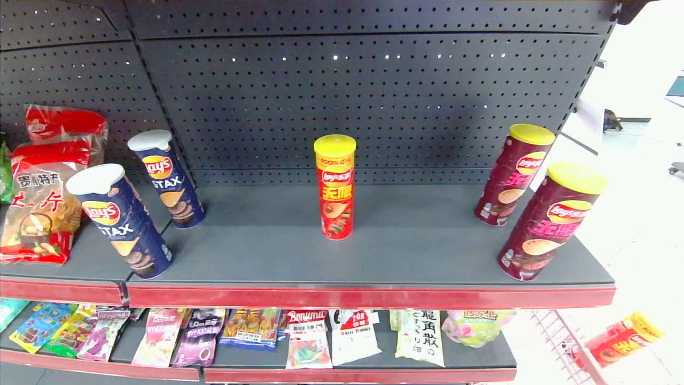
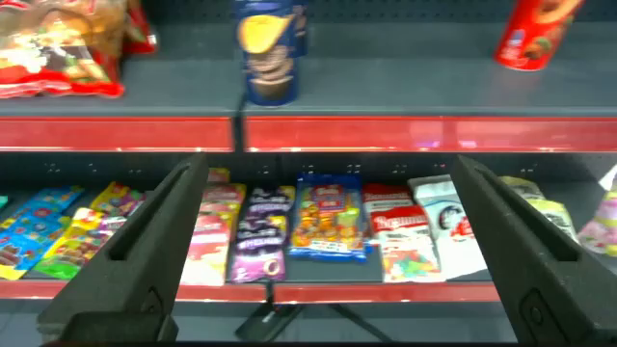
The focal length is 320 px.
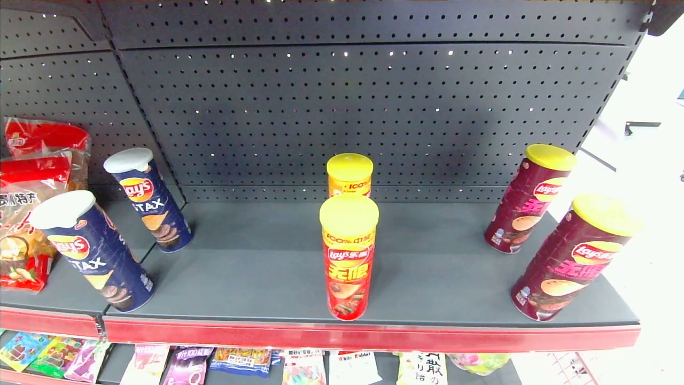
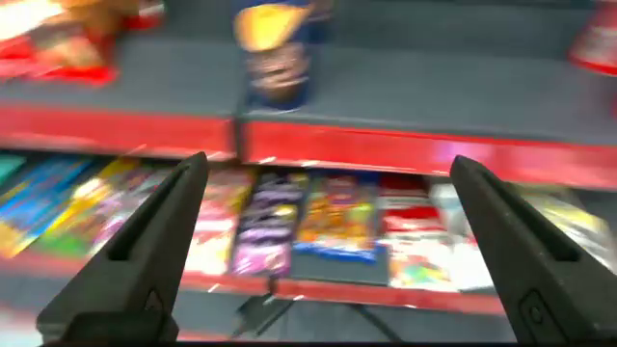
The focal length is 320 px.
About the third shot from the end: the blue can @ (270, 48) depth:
12 inches
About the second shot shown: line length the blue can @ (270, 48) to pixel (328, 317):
34 inches
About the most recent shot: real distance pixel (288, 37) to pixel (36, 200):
32 inches
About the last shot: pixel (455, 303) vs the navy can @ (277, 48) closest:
the navy can @ (277, 48)
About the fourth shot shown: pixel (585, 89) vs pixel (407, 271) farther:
pixel (407, 271)
